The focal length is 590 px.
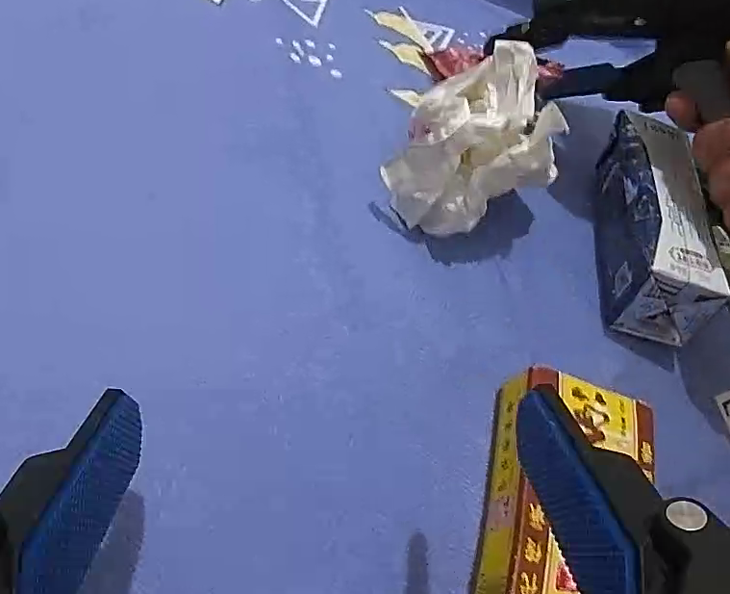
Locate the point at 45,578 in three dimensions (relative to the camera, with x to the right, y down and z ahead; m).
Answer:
(-0.045, 0.041, 0.069)

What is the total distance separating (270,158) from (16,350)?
0.13 metres

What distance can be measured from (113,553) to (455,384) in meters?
0.13

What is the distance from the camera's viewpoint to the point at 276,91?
0.848 feet

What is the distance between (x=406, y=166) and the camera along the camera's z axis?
0.22m

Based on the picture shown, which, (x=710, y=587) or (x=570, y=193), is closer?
(x=710, y=587)

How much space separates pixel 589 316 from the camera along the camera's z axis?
258 millimetres

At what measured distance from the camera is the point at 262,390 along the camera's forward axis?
7.12 inches

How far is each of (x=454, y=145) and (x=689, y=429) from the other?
0.574 feet

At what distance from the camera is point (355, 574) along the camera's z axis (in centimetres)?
16.2

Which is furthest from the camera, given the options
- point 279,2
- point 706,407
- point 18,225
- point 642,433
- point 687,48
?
point 279,2

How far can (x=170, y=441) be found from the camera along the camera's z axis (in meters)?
0.16

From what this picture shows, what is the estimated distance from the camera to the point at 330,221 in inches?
9.01

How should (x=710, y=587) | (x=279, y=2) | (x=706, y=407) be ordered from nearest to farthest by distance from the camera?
1. (x=710, y=587)
2. (x=706, y=407)
3. (x=279, y=2)

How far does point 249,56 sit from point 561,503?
0.803 ft

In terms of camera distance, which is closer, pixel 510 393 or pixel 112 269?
pixel 112 269

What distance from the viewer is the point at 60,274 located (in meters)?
0.17

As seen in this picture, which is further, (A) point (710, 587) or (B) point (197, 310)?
(B) point (197, 310)

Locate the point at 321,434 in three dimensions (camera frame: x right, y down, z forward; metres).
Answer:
(-0.013, 0.043, 0.181)

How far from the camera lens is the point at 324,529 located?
16.6 centimetres

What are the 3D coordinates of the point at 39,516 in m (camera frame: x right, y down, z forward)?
(-0.048, 0.034, 0.075)

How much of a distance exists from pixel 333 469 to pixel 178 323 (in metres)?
0.07

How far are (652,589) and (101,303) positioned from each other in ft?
0.54
